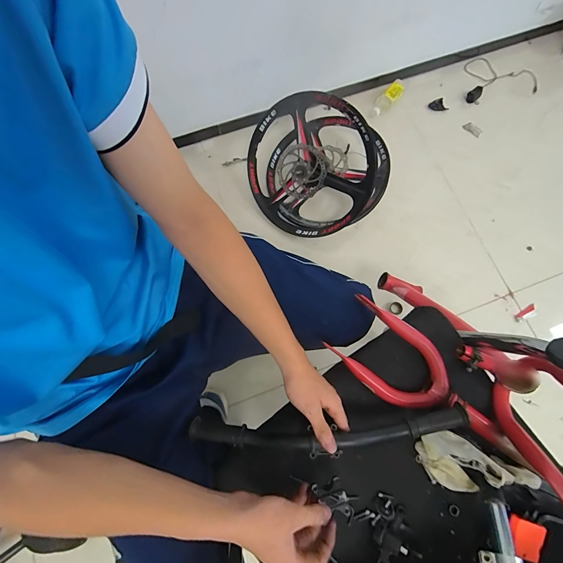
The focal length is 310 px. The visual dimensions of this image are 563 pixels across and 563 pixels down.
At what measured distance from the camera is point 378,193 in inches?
39.43

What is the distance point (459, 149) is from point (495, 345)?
99.1 cm

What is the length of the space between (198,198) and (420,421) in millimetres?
417

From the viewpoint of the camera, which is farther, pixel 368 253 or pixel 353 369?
pixel 368 253

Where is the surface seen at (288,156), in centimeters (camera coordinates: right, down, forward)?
(2.0, -37.2, 90.5)

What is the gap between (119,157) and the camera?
26.6cm

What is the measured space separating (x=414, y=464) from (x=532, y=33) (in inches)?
68.22

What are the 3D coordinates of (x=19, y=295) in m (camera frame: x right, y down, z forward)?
(-0.213, 0.011, 0.248)

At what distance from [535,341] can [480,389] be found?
0.14 meters

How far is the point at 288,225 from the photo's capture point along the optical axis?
1041mm

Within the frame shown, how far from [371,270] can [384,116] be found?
0.63m

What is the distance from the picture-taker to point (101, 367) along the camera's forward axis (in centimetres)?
37.4

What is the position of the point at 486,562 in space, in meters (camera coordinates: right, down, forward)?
(0.261, 0.357, 0.388)

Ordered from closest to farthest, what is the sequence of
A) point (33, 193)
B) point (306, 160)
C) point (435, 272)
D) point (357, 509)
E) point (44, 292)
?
point (33, 193) < point (44, 292) < point (357, 509) < point (306, 160) < point (435, 272)

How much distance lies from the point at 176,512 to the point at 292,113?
3.109 ft

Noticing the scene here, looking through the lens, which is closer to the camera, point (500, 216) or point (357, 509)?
point (357, 509)

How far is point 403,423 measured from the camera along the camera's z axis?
434 mm

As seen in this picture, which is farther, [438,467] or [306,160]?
[306,160]

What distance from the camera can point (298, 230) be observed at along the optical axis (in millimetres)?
1027

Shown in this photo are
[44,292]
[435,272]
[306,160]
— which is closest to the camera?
[44,292]

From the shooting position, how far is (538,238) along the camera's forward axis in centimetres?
107.7

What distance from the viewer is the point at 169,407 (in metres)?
0.48

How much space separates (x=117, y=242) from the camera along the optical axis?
0.35 metres
